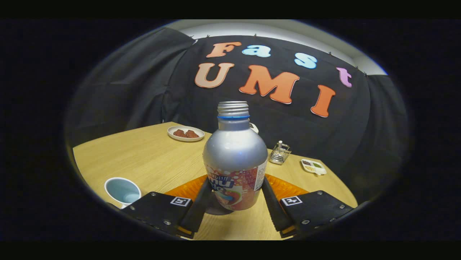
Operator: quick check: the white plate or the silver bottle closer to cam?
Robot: The silver bottle.
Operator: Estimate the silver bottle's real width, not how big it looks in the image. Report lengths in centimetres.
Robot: ~6.3 cm.
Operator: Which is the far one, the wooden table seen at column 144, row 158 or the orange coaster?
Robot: The wooden table.
